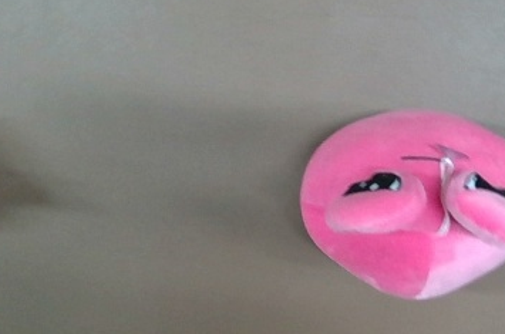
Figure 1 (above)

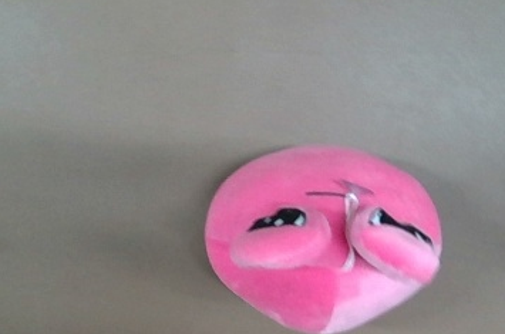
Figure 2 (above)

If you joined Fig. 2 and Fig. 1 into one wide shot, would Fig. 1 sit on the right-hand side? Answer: no
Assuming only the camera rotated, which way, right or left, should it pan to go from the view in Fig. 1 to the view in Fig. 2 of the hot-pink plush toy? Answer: right
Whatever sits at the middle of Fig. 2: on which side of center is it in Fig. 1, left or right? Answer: right
